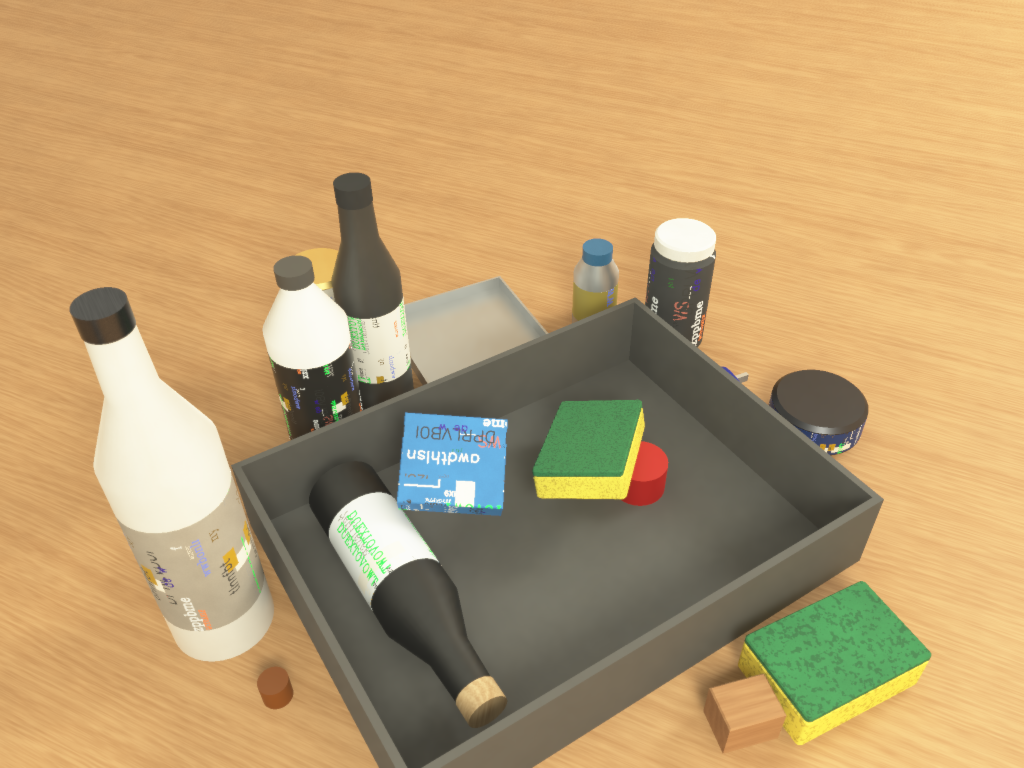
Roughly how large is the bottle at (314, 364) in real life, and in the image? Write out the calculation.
Actual size ≈ 14.9 cm
Endpoints: (287, 257), (329, 423)
Size in pixels = √((329 - 287)² + (423 - 257)²) = 171 px
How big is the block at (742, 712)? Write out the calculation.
Actual size ≈ 4.8 cm
Endpoints: (709, 722), (779, 703)
Size in pixels = √((779 - 709)² + (722 - 703)²) = 73 px
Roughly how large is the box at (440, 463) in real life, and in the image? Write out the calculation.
Actual size ≈ 7.8 cm
Endpoints: (401, 461), (504, 467)
Size in pixels = √((504 - 401)² + (467 - 461)²) = 103 px
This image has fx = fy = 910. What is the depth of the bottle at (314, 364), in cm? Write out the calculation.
Depth = focal length × actual size / size in pixels = 910 × 14.9 / 171 = 79.3 cm
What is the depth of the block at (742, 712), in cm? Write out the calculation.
Depth = focal length × actual size / size in pixels = 910 × 4.8 / 73 = 59.8 cm
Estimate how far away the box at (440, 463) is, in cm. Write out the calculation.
Depth = focal length × actual size / size in pixels = 910 × 7.8 / 103 = 68.9 cm
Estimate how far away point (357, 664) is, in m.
0.661
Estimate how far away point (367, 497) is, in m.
0.701
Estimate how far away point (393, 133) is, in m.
1.283
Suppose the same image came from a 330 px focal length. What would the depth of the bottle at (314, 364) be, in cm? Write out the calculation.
Depth = focal length × actual size / size in pixels = 330 × 14.9 / 171 = 28.8 cm
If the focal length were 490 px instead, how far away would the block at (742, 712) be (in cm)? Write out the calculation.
Depth = focal length × actual size / size in pixels = 490 × 4.8 / 73 = 32.2 cm
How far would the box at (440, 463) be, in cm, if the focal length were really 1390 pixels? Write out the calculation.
Depth = focal length × actual size / size in pixels = 1390 × 7.8 / 103 = 105.3 cm
